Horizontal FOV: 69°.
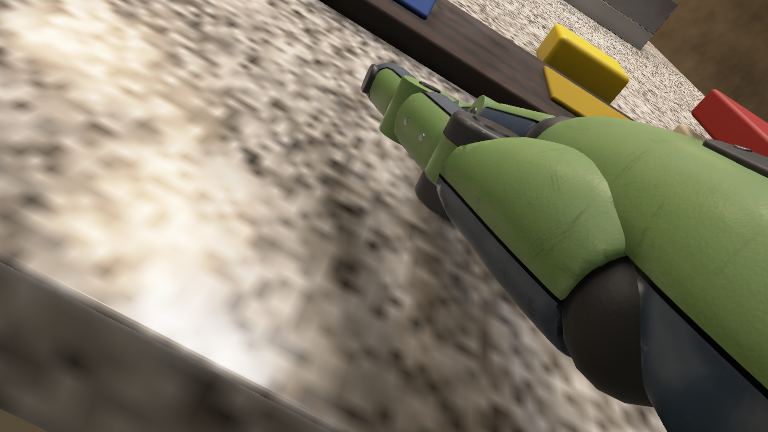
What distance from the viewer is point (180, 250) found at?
0.430ft

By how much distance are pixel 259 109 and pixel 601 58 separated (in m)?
0.394

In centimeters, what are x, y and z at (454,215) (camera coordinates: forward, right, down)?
(11.4, 1.4, 0.0)

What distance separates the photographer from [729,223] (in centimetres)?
6.7

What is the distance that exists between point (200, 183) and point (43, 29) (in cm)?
7.3

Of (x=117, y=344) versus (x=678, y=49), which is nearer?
(x=117, y=344)

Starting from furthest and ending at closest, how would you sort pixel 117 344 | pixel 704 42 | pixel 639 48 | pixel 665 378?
pixel 704 42 > pixel 639 48 > pixel 117 344 > pixel 665 378

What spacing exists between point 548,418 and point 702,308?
0.102 meters

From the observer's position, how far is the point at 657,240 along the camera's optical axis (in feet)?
0.239

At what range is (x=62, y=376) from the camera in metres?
0.122

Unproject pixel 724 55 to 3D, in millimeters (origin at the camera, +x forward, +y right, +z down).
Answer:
(4586, 2809, -1324)

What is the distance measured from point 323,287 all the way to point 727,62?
17.905 feet

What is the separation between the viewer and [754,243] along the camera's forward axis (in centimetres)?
6.3

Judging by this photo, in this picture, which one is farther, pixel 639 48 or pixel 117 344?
pixel 639 48

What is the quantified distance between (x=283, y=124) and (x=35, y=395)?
112 millimetres

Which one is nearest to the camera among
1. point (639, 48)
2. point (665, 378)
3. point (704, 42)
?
point (665, 378)

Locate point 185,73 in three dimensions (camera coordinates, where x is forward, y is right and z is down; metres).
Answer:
(0.191, -0.068, -0.049)

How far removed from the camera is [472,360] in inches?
6.10

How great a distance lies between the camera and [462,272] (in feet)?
0.610

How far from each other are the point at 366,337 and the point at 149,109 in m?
0.094

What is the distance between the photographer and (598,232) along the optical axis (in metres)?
0.082

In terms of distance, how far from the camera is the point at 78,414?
12.8 centimetres

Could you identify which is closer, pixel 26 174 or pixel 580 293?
pixel 580 293
